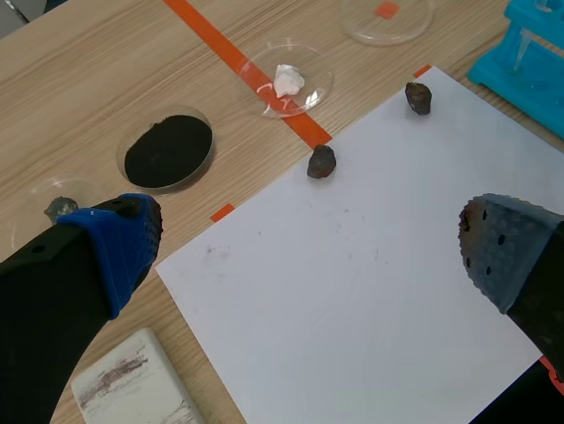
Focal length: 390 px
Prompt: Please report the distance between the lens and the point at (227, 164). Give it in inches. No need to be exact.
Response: approx. 13 inches

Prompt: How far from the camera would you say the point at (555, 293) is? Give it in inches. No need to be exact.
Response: approx. 3 inches

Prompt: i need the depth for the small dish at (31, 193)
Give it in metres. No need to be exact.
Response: approx. 0.35 metres

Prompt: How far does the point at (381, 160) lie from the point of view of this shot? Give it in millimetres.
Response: approx. 316 millimetres

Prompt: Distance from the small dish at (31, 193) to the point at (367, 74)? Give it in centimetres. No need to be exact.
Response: approx. 33 centimetres

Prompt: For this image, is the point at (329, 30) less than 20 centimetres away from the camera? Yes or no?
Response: no

